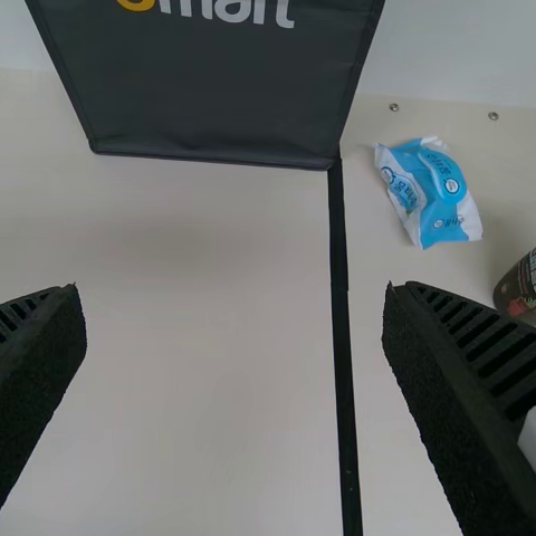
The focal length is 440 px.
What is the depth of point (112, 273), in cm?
46.1
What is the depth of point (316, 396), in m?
0.422
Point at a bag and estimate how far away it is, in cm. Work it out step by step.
Location: (218, 80)
Edges: (65, 84), (355, 84)
Size in pixels = 355 - 65 = 290 px
Physical size ≈ 29.1 cm
Distance from the camera = focal length × physical size / size in pixels = 440 × 29.1 / 290 = 44.2 cm
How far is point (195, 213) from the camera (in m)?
0.498
